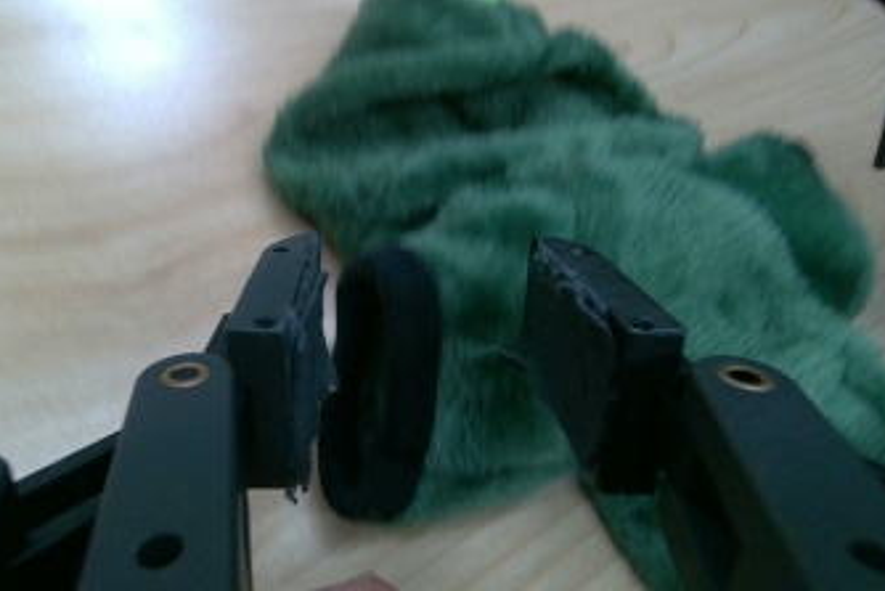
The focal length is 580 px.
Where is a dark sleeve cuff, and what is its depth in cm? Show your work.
Pixel: (380, 380)
Edges: (337, 378), (434, 390)
Apparent size = √((434 - 337)² + (390 - 378)²) = 98 px
Physical size ≈ 1.8 cm
Distance from the camera = focal length × physical size / apparent size = 580 × 1.8 / 98 = 10.7 cm
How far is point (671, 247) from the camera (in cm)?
14.0
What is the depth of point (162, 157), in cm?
15.2
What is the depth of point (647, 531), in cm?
12.3
